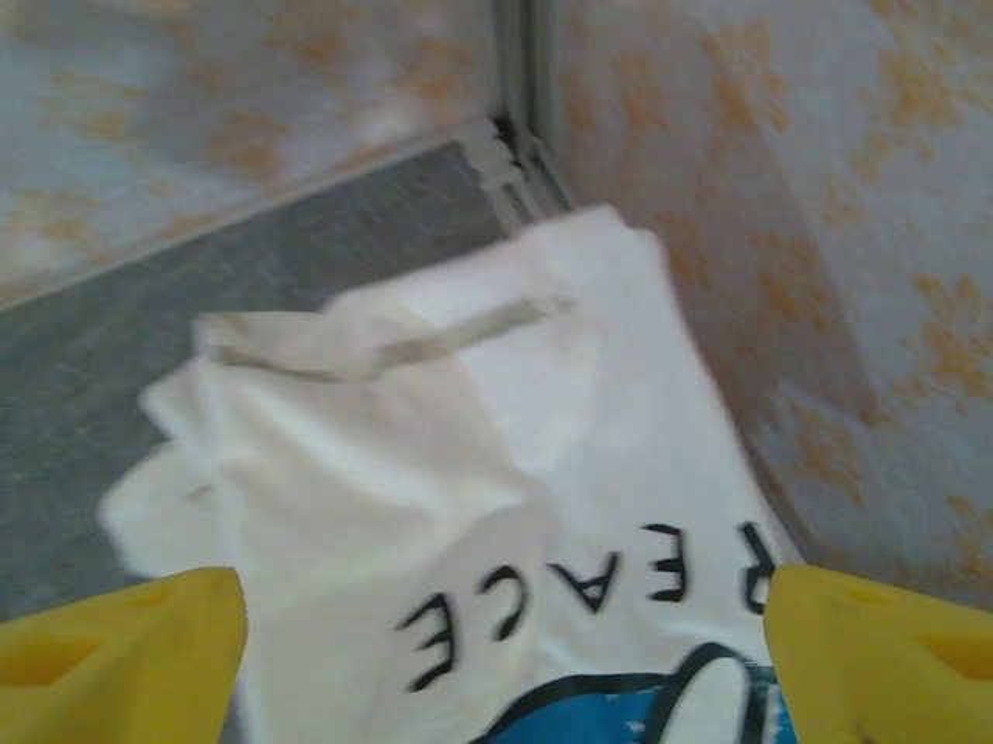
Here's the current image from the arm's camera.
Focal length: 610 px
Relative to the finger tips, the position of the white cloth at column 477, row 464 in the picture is higher.
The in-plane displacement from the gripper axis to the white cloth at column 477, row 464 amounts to 0.01 meters to the left and 0.06 meters down.
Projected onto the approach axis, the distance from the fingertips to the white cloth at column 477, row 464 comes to 0.12 meters.
